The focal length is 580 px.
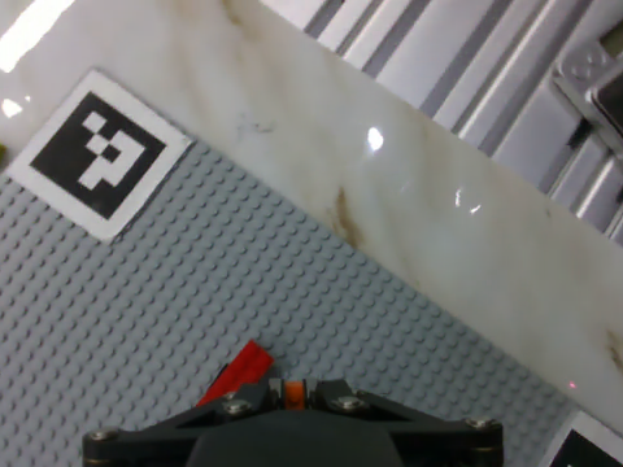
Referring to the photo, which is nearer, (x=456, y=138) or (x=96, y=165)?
(x=96, y=165)

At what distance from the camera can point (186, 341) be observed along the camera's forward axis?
302 millimetres

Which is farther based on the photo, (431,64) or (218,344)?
(431,64)

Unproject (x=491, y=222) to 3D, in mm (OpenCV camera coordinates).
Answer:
(100, -6, 328)

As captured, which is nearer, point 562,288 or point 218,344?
point 218,344

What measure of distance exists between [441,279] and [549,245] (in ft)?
0.21

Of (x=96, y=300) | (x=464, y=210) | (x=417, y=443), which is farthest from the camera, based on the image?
(x=464, y=210)

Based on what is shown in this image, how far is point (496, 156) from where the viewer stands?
336 millimetres

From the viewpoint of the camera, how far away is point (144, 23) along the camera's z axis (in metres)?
0.32

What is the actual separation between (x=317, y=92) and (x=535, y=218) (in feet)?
0.46

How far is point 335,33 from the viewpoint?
33.5 cm

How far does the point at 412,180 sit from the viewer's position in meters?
0.33

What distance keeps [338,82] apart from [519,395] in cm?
19.7

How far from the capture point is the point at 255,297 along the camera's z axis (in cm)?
30.8

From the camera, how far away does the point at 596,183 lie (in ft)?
1.12

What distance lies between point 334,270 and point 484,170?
4.07 inches

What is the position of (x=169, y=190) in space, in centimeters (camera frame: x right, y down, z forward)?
(-7.6, -2.3, 31.1)

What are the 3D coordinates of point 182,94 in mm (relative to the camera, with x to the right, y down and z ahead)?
(-71, -76, 319)

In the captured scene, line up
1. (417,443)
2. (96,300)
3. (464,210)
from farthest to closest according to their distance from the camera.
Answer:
(464,210) > (96,300) > (417,443)

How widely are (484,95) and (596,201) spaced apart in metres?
0.09

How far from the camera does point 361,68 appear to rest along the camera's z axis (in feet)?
1.10

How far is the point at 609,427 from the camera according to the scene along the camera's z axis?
1.052 feet

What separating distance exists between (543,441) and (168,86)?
10.89 inches
